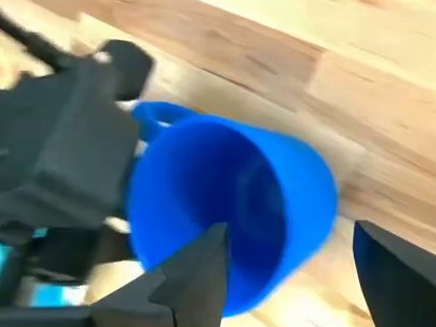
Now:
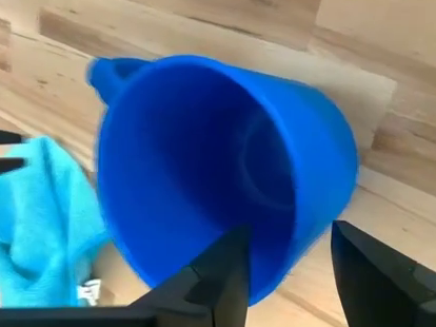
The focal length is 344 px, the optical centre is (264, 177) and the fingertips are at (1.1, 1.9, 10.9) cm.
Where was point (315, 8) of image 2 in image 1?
[306, 80]
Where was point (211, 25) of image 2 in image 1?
[220, 78]
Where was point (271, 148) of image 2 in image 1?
[265, 189]
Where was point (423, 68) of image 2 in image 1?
[386, 140]
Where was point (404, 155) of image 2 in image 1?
[365, 205]
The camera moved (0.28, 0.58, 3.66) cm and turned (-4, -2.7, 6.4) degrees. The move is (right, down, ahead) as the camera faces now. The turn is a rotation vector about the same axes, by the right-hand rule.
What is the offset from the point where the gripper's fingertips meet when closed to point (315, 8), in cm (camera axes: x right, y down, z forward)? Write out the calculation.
Match in image 1: (306, 80)
Lens distortion: small
With the camera's turn undone = (306, 80) rotated by (4, 2.7, -6.4) degrees = (311, 48)
Disparity in y = 48 − 8 = 40 px
Pixels from centre = 48 − 177 = -129 px
Depth = (focal length × move down − pixels from centre × move ahead) / disparity = (344 × 0.58 − (-129) × 3.66) / 40 = (199.52 − (-472.14)) / 40 = 671.66 / 40 = 16.8 cm
Right of the camera = (x − centre x) × depth / focal length = (315 − 264) × 16.8 / 344 = 2.5 cm
Down from the camera = (y − centre y) × depth / focal length = (8 − 177) × 16.8 / 344 = -8.3 cm
From the fingertips = (right, down, depth) − fingertips = (2.5, -8.3, 16.8) − (1.1, 1.9, 10.9) = (1.4, -10.2, 5.9) cm
Between the fingers? no
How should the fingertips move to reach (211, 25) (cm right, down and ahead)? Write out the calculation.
Match in image 1: (220, 78)
Lens distortion: small
With the camera's turn undone = (220, 78) rotated by (4, 2.7, -6.4) degrees = (223, 57)
Disparity in y = 57 − 25 = 32 px
Pixels from centre = 57 − 177 = -120 px
Depth = (focal length × move down − pixels from centre × move ahead) / disparity = (344 × 0.58 − (-120) × 3.66) / 32 = (199.52 − (-439.2)) / 32 = 638.72 / 32 = 20.0 cm
Right of the camera = (x − centre x) × depth / focal length = (211 − 264) × 20.0 / 344 = -3.1 cm
Down from the camera = (y − centre y) × depth / focal length = (25 − 177) × 20.0 / 344 = -8.8 cm
From the fingertips = (right, down, depth) − fingertips = (-3.1, -8.8, 20.0) − (1.1, 1.9, 10.9) = (-4.2, -10.7, 9.1) cm
Between the fingers? no
